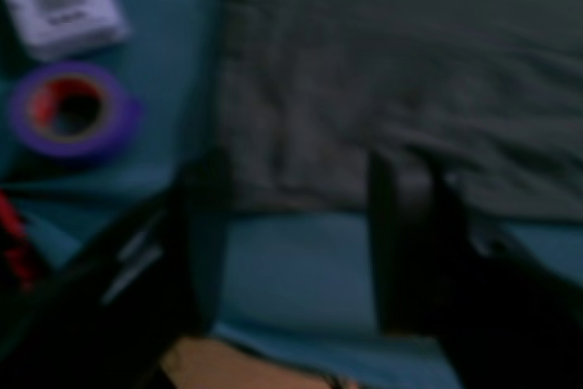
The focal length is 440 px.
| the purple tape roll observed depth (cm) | 21.5 |
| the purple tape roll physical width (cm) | 5.7 |
